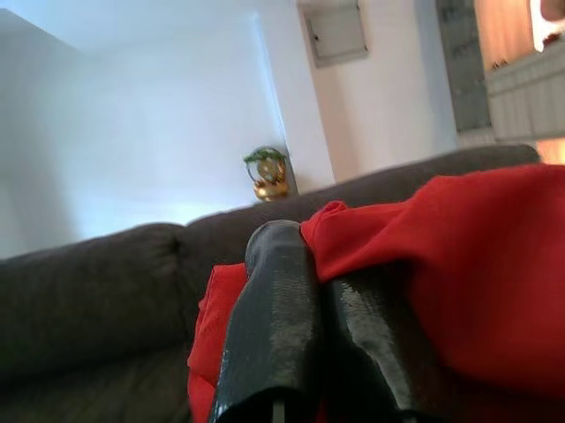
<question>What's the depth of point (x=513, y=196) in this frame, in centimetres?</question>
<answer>6.5 centimetres</answer>
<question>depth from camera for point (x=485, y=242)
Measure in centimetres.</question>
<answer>6.3 centimetres</answer>
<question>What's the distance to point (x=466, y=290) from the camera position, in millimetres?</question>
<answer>62 millimetres</answer>
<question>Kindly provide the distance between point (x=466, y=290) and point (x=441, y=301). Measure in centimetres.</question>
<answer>0.5 centimetres</answer>
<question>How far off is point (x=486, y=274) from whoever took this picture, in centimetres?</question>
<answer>6.3 centimetres</answer>
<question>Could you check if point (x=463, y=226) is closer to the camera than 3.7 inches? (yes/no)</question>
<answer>Yes</answer>
